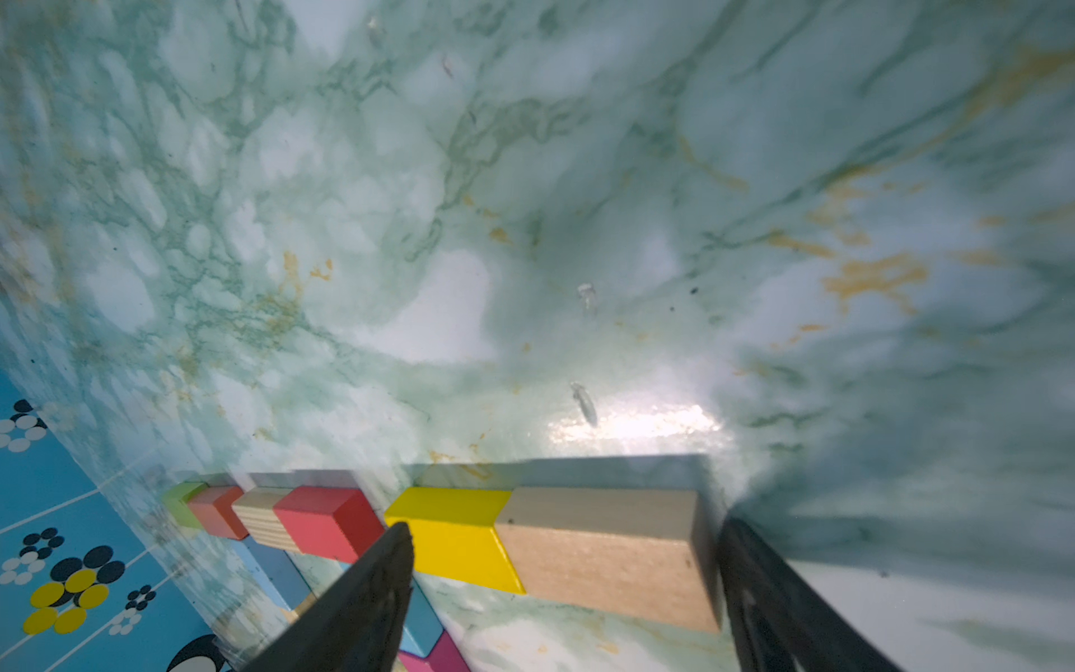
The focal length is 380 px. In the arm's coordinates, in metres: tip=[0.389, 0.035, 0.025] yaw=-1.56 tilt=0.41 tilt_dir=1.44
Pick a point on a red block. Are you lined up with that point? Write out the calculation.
Red block: at (333, 526)
Going straight down, the gripper lands at: (567, 527)
Gap right in the image ≈ -0.111 m
Gap up in the image ≈ -0.055 m
Image right, in the arm's axes = (cos(yaw), sin(yaw)) = (cos(-1.56), sin(-1.56)) = (0.011, -1.000)
Image up, in the arm's axes = (-sin(yaw), cos(yaw)) = (1.000, 0.011)
Move = gap right × image right + gap up × image up = -0.111 × (0.011, -1.000) + (-0.055) × (1.000, 0.011) = (-0.056, 0.110) m
Goal = tip + move = (0.389, 0.035) + (-0.056, 0.110) = (0.333, 0.145) m
Distance to move = √((-0.056)² + 0.110²) = 0.123 m
Lined up (within 0.02 m)? 0.123 ≥ 0.02, so no
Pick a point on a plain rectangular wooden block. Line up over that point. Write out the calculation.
Plain rectangular wooden block: at (613, 551)
Going straight down, the gripper lands at: (567, 527)
Gap right in the image ≈ 0.013 m
Gap up in the image ≈ -0.001 m
Image right, in the arm's axes = (cos(yaw), sin(yaw)) = (cos(-1.56), sin(-1.56)) = (0.011, -1.000)
Image up, in the arm's axes = (-sin(yaw), cos(yaw)) = (1.000, 0.011)
Move = gap right × image right + gap up × image up = 0.013 × (0.011, -1.000) + (-0.001) × (1.000, 0.011) = (-0.001, -0.013) m
Goal = tip + move = (0.389, 0.035) + (-0.001, -0.013) = (0.388, 0.022) m
Distance to move = √((-0.001)² + (-0.013)²) = 0.013 m
Lined up to begin with (within 0.02 m)? 0.013 < 0.02, so yes
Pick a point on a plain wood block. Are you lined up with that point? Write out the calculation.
Plain wood block: at (252, 507)
Going straight down, the gripper lands at: (567, 527)
Gap right in the image ≈ -0.188 m
Gap up in the image ≈ -0.081 m (measured parallel to the ground, though from here the point appears above the landing spot)
Image right, in the arm's axes = (cos(yaw), sin(yaw)) = (cos(-1.56), sin(-1.56)) = (0.011, -1.000)
Image up, in the arm's axes = (-sin(yaw), cos(yaw)) = (1.000, 0.011)
Move = gap right × image right + gap up × image up = -0.188 × (0.011, -1.000) + (-0.081) × (1.000, 0.011) = (-0.083, 0.187) m
Goal = tip + move = (0.389, 0.035) + (-0.083, 0.187) = (0.306, 0.222) m
Distance to move = √((-0.083)² + 0.187²) = 0.205 m
Lined up (within 0.02 m)? 0.205 ≥ 0.02, so no
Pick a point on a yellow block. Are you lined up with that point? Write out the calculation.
Yellow block: at (449, 516)
Going straight down, the gripper lands at: (567, 527)
Gap right in the image ≈ -0.042 m
Gap up in the image ≈ -0.019 m (measured parallel to the ground, though from here the point appears above the landing spot)
Image right, in the arm's axes = (cos(yaw), sin(yaw)) = (cos(-1.56), sin(-1.56)) = (0.011, -1.000)
Image up, in the arm's axes = (-sin(yaw), cos(yaw)) = (1.000, 0.011)
Move = gap right × image right + gap up × image up = -0.042 × (0.011, -1.000) + (-0.019) × (1.000, 0.011) = (-0.019, 0.042) m
Goal = tip + move = (0.389, 0.035) + (-0.019, 0.042) = (0.370, 0.077) m
Distance to move = √((-0.019)² + 0.042²) = 0.046 m
Lined up (within 0.02 m)? 0.046 ≥ 0.02, so no
